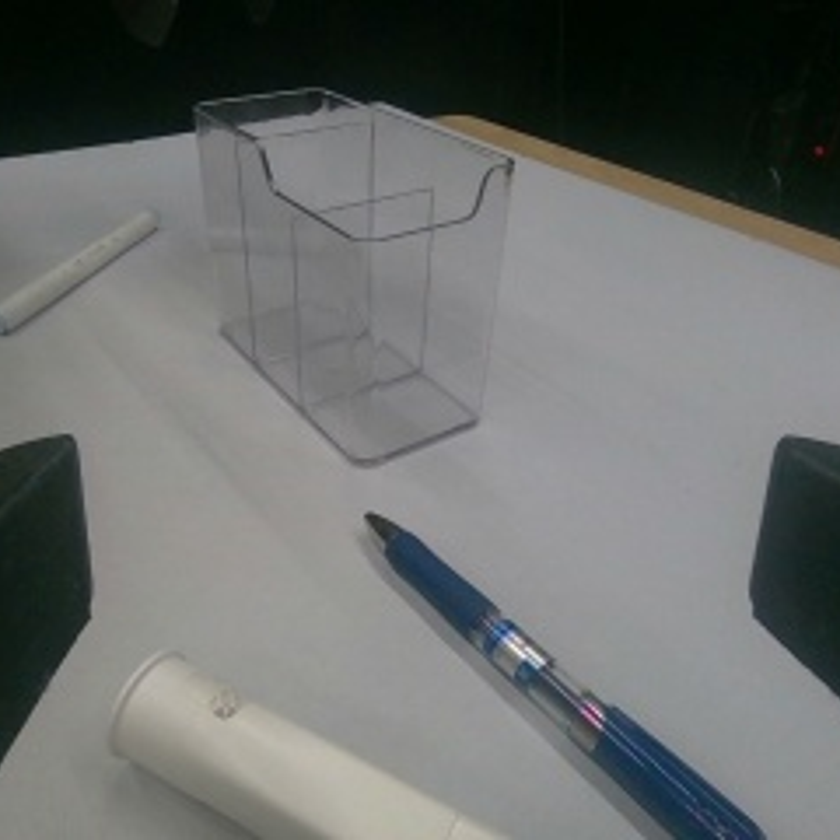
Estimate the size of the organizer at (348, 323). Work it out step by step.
Physical size ≈ 12.9 cm
Opposite edges: (318, 426), (359, 103)
Size in pixels = √((359 - 318)² + (426 - 103)²) = 326 px
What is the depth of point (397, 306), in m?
0.24
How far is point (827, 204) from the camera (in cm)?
183.1
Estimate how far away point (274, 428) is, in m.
0.30
